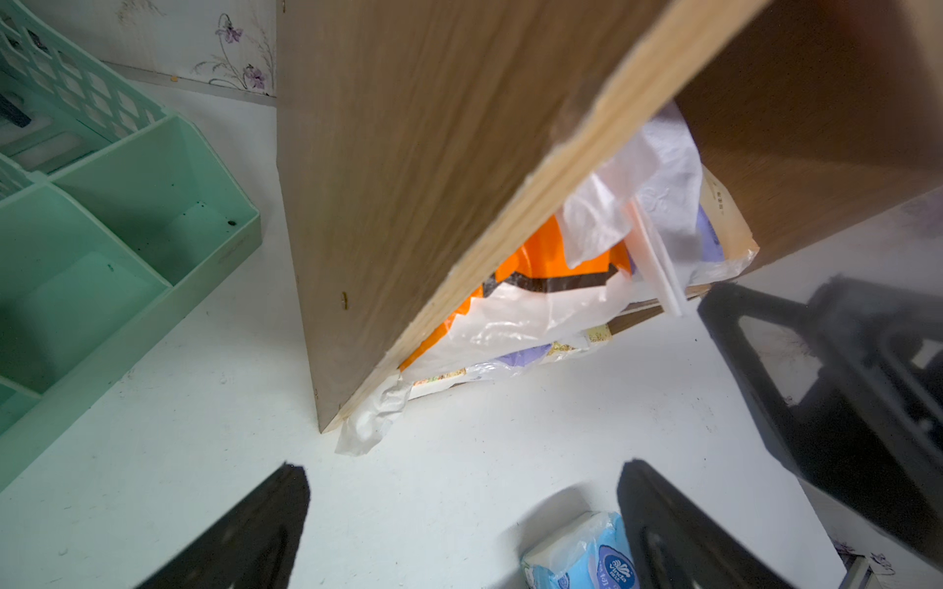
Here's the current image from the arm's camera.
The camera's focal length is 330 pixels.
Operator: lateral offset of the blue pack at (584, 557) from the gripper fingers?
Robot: right: 104mm
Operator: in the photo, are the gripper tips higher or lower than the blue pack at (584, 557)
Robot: higher
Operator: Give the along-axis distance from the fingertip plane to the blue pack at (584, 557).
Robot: ~95mm
